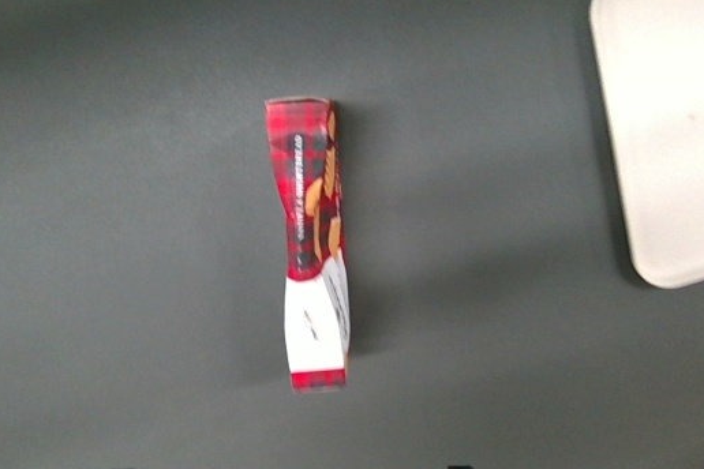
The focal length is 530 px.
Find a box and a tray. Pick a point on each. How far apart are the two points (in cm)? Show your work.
Box: at (313, 240), depth ~ 36.7 cm
Tray: at (685, 117), depth ~ 42.4 cm
Difference in the image plane ~ 31.7 cm
Depth difference = 42.4 - 36.7 = 5.7 cm
Straight-line distance = sqrt(difference in the image plane**2 + depth difference**2) = sqrt(31.7**2 + 5.7**2) = 32.2 cm
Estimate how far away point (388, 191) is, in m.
0.451
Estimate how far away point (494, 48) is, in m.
0.415
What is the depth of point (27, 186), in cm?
45.8
